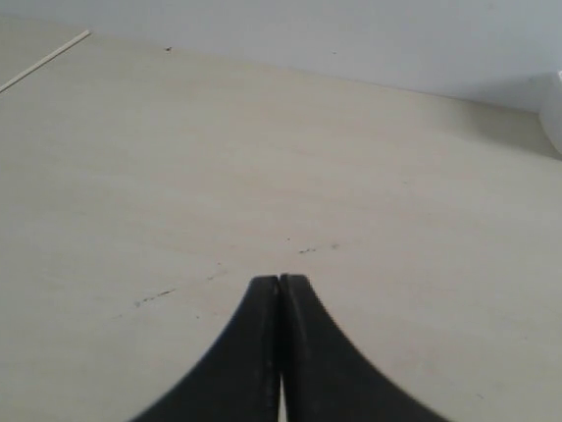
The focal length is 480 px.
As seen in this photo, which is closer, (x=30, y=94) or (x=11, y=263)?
(x=11, y=263)

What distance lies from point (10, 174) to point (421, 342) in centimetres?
34.9

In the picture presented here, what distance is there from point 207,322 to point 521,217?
1.016 ft

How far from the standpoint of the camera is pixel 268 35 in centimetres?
62.0

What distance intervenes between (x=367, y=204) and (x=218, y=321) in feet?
0.610

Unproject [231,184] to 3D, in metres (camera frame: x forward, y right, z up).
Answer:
(0.434, -0.044, 0.024)

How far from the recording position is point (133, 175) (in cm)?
42.6

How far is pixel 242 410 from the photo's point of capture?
6.5cm

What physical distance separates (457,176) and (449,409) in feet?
0.871

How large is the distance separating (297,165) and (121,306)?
0.224m

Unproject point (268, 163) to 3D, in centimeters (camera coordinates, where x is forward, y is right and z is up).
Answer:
(46.9, -1.2, 4.7)

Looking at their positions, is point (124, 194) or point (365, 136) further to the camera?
point (365, 136)

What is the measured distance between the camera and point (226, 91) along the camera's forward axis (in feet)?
1.892

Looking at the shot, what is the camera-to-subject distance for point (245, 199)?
420mm

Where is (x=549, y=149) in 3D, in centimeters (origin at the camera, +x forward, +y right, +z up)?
(57.0, 31.3, 7.2)

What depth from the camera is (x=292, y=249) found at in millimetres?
380

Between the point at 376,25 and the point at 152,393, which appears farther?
the point at 376,25

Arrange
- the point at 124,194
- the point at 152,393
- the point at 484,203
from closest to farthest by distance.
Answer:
the point at 152,393, the point at 124,194, the point at 484,203

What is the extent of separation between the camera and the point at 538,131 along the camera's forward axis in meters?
0.601

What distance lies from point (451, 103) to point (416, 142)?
137 mm

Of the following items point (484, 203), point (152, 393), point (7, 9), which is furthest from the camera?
point (7, 9)

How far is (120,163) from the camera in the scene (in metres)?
0.437

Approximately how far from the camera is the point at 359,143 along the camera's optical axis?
0.521 metres
